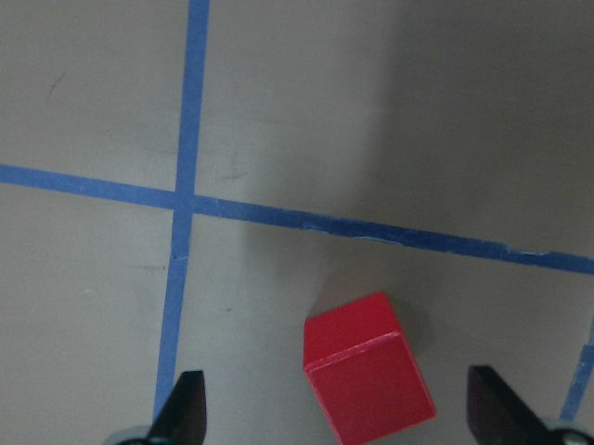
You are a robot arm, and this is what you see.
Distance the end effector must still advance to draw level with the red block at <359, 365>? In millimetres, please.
About 16 mm.
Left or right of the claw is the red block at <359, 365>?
Right, that's it.
